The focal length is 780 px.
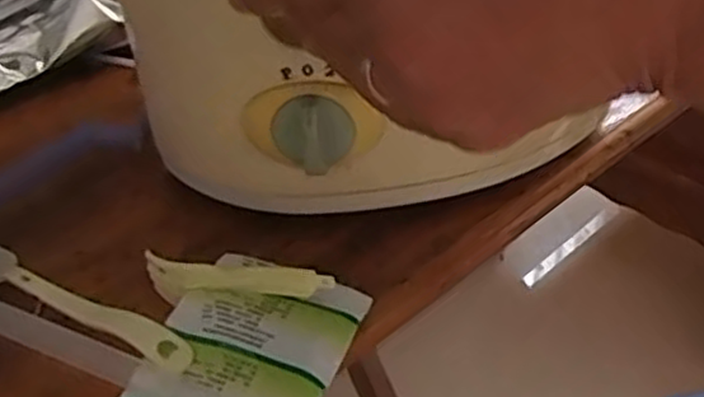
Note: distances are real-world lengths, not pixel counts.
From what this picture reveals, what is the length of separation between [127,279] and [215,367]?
0.073 metres

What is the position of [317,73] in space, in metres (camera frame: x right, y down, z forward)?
(-0.012, -0.046, 0.296)

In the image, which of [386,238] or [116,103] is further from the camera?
[116,103]

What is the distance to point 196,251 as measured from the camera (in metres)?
0.337

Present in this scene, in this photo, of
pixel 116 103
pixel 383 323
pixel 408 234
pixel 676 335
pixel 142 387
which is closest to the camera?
pixel 142 387

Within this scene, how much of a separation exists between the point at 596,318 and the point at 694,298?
0.134m

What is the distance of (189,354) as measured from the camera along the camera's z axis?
275 mm

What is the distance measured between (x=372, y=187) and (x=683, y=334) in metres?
0.831

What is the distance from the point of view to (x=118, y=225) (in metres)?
0.352

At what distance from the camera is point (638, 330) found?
1.025 meters

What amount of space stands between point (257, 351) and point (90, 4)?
26.9 centimetres

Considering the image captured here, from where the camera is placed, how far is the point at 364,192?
0.330 m

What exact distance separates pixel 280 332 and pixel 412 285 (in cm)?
6.1

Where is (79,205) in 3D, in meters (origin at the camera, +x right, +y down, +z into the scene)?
(-0.121, 0.004, 0.367)

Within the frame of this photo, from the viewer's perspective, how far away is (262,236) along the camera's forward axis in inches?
13.36

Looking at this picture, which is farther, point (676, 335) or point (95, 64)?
point (676, 335)

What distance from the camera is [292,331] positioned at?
11.17 inches

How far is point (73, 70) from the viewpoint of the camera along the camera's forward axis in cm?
45.8

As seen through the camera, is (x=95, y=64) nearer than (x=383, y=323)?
No

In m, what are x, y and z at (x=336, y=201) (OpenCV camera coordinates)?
(-0.006, 0.002, 0.333)

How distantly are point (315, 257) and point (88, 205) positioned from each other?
0.110 m

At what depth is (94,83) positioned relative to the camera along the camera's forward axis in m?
0.454

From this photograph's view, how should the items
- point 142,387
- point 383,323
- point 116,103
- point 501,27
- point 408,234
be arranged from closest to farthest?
point 501,27 → point 142,387 → point 383,323 → point 408,234 → point 116,103
